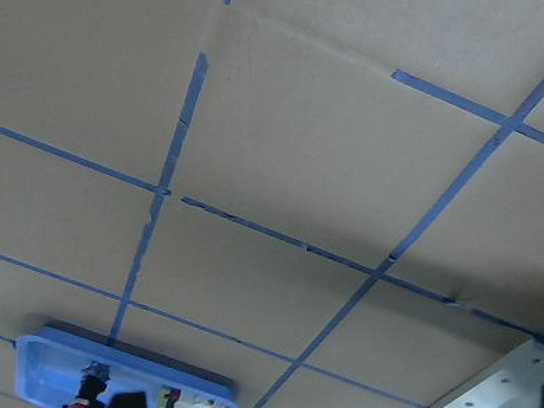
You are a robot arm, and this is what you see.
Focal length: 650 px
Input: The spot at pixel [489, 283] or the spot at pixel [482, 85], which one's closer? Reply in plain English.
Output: Depth-wise, of the spot at pixel [482, 85] and the spot at pixel [489, 283], the nearer is the spot at pixel [482, 85].
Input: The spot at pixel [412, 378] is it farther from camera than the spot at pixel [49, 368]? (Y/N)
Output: N.
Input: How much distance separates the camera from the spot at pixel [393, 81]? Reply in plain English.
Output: The distance between the lens and the spot at pixel [393, 81] is 488mm.
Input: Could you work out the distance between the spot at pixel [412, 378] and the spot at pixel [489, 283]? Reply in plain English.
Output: The vector from the spot at pixel [412, 378] to the spot at pixel [489, 283] has a length of 231mm.
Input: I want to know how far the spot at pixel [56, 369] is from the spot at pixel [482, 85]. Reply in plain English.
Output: The 3D distance between the spot at pixel [56, 369] and the spot at pixel [482, 85] comes to 836mm.
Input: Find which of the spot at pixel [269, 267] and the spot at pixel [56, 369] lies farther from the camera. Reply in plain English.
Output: Of the spot at pixel [269, 267] and the spot at pixel [56, 369], the one farther from the camera is the spot at pixel [56, 369].
